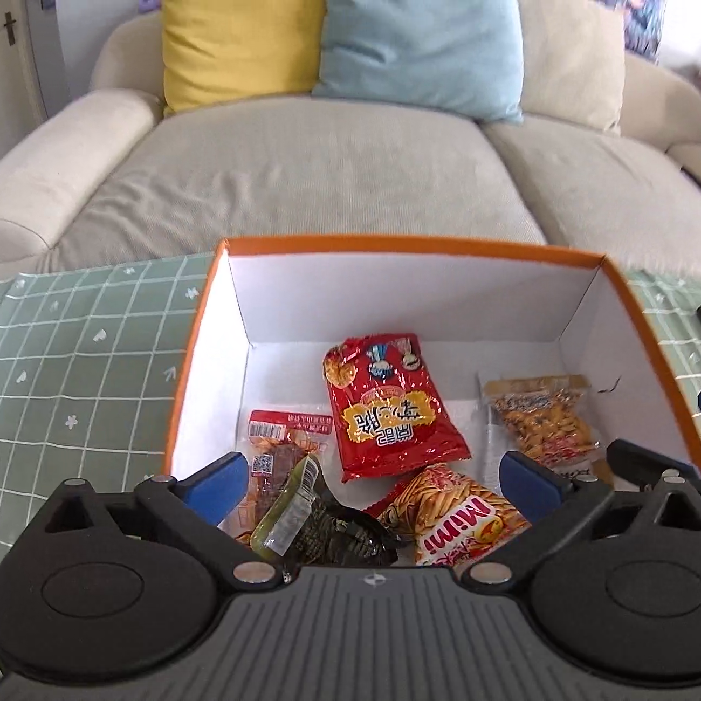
To grasp the red snack bag at pixel (394,427), the gripper must open about 8 centimetres.
